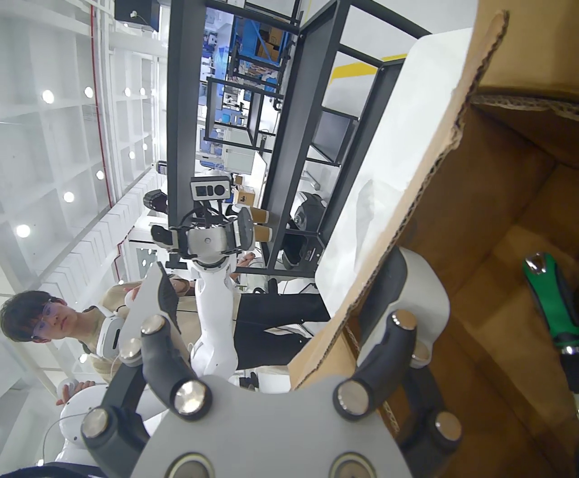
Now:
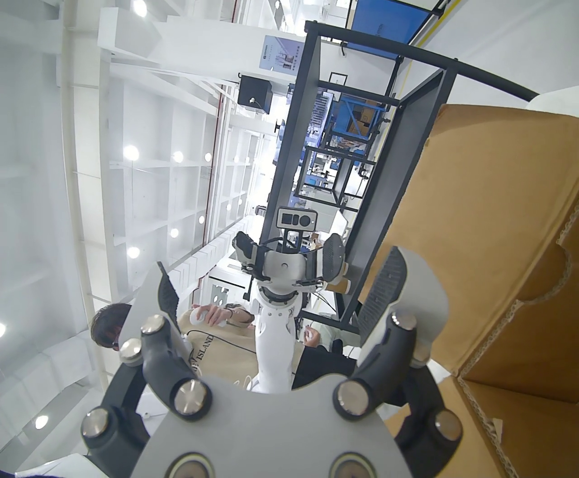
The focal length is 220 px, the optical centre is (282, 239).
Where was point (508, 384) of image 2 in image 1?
hidden
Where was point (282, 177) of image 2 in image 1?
[175, 128]
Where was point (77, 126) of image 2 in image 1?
out of view
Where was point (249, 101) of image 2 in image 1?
[131, 16]
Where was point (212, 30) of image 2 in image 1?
out of view
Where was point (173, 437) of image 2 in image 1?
on the gripper
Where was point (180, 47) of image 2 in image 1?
out of view
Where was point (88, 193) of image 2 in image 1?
out of view
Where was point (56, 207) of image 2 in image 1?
out of view
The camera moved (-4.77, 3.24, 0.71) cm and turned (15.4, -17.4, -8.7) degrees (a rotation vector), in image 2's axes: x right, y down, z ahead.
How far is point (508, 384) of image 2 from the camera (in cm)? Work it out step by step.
In image 1: hidden, so can't triangulate
Depth by eye ≈ 18.2 cm
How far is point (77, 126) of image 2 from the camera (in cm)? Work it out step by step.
In image 1: out of view, so can't triangulate
Depth by eye ≈ 302.4 cm
